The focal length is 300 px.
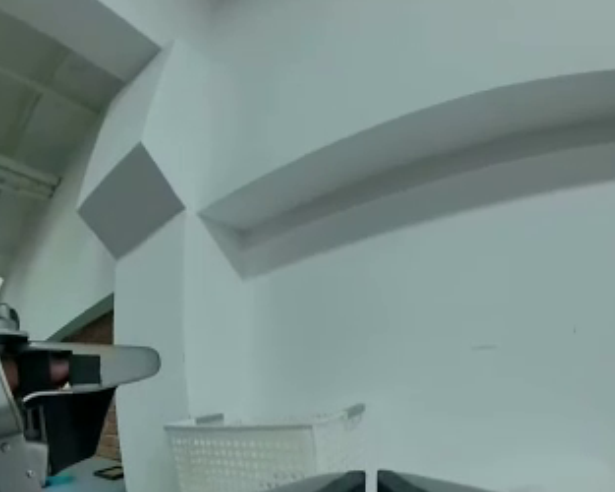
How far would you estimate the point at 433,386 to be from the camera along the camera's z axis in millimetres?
485

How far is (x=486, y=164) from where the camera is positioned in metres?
0.585

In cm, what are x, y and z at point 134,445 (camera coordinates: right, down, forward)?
(-49.3, 49.3, 64.6)

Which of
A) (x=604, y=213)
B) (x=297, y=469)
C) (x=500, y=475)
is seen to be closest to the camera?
(x=297, y=469)

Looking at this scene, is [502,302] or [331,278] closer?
[502,302]

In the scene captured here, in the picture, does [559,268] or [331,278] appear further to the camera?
[331,278]

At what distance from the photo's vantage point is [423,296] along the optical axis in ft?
1.839

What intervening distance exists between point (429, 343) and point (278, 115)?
62.1 centimetres

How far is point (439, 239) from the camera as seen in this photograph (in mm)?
585

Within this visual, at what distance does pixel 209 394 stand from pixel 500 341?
24.54 inches

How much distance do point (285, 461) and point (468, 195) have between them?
59.9 cm

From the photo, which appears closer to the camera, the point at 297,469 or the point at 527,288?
the point at 297,469

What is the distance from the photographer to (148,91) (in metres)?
0.843

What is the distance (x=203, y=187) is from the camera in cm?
79.7

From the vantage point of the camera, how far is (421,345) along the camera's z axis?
0.527 meters

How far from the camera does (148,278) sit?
78.5cm

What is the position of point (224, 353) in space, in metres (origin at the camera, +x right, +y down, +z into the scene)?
(-0.208, 0.251, 0.695)

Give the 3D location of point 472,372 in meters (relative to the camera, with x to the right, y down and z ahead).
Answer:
(0.303, 0.224, 0.456)

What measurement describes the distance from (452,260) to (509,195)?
0.184 m

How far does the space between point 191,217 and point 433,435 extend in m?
0.753

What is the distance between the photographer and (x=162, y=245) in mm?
789

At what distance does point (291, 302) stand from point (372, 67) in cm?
56.0

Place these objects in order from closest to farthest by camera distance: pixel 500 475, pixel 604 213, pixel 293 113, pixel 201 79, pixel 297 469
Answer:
pixel 297 469
pixel 500 475
pixel 604 213
pixel 293 113
pixel 201 79
